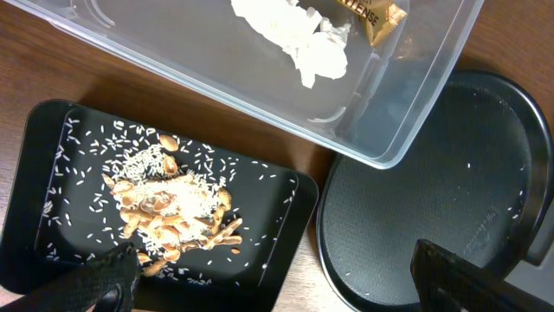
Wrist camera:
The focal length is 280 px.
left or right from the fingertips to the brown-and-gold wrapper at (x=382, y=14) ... right
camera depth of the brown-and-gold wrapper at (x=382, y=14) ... 0.280 metres
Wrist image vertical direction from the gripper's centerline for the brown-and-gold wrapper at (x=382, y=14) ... up
